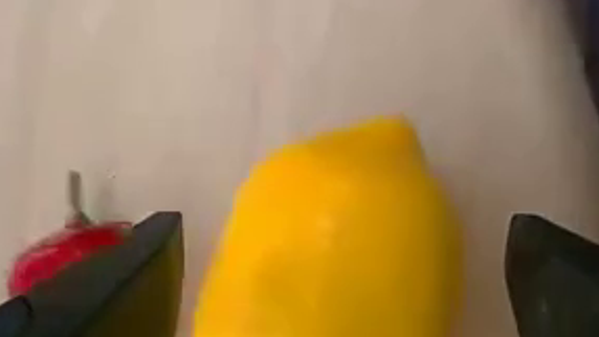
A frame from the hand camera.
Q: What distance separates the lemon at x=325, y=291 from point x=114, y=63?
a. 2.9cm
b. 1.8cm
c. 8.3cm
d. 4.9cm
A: c
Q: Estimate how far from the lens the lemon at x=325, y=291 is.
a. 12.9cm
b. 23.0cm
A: a
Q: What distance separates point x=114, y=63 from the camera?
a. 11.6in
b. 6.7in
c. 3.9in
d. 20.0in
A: b
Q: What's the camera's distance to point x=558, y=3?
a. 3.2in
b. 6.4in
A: b
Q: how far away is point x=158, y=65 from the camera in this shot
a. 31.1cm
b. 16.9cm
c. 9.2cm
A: b
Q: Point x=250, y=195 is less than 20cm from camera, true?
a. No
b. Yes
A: b
